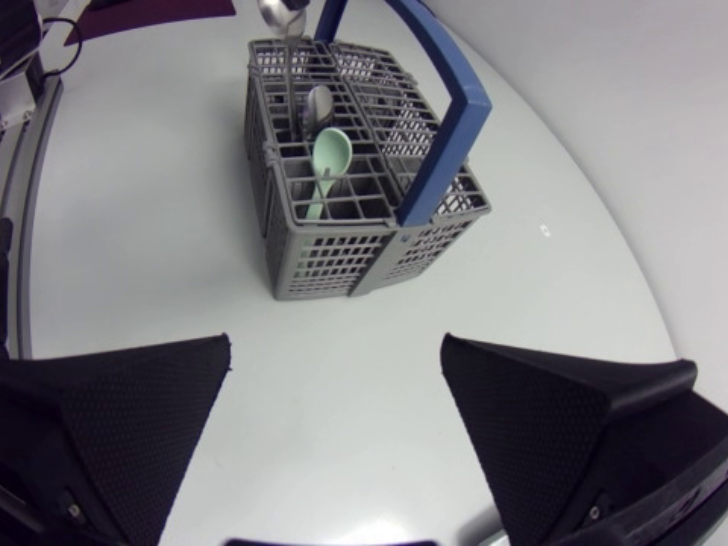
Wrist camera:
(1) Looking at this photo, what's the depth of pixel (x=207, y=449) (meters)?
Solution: 0.212 m
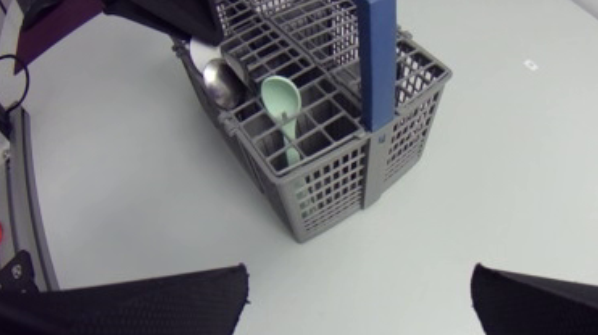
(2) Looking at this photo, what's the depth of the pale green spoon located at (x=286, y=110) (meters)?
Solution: 0.237 m
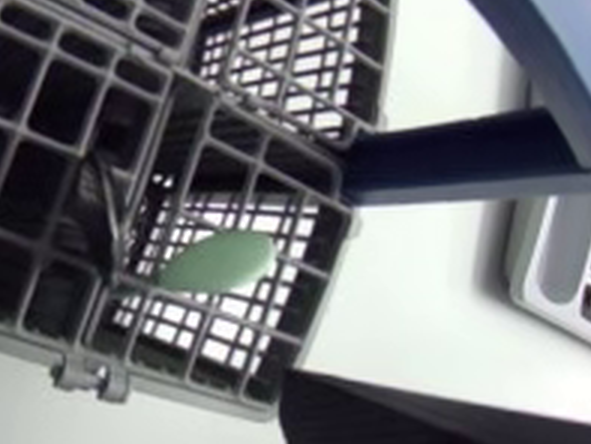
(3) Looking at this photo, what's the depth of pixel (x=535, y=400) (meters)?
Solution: 0.515 m
